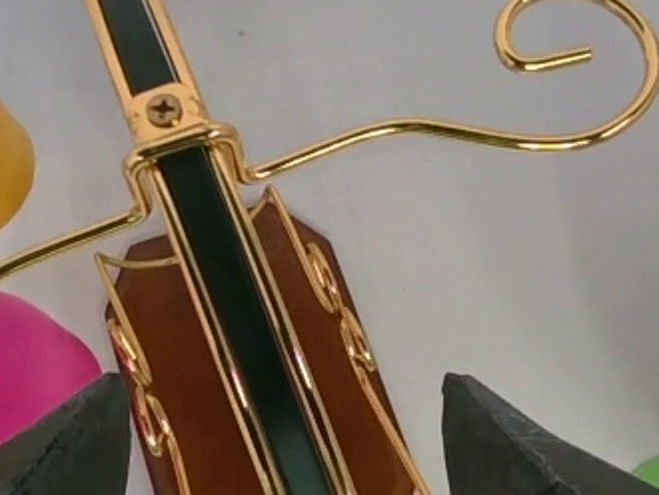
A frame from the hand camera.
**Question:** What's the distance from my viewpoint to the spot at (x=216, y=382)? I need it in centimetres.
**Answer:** 43.2cm from the camera.

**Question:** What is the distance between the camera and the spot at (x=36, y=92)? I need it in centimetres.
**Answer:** Maybe 50.7cm.

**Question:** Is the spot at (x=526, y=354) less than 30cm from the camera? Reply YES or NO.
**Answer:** NO.

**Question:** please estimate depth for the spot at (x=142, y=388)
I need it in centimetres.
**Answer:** About 42.1cm.

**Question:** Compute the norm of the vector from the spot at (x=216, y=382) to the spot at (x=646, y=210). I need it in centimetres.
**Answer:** Somewhere around 28.3cm.

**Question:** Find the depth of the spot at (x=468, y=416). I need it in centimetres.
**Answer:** Roughly 12.7cm from the viewpoint.

